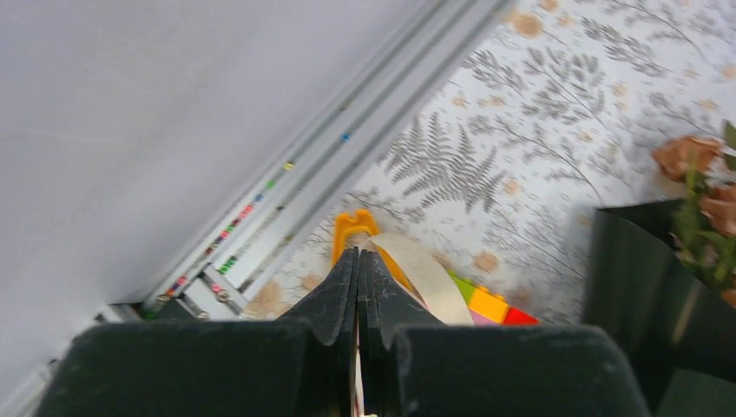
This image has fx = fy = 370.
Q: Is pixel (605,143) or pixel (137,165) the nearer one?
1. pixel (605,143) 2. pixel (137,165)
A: 2
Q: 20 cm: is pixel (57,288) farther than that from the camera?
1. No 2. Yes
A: 2
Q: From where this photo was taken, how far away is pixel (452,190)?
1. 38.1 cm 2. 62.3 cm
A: 1
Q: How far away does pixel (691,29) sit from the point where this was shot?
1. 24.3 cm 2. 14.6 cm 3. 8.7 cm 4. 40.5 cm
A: 4
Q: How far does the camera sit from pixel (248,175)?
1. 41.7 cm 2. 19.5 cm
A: 1
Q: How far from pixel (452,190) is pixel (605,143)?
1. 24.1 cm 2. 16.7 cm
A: 2
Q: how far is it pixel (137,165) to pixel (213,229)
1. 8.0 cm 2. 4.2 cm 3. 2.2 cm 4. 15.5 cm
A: 4
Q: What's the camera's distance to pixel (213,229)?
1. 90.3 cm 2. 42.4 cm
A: 2
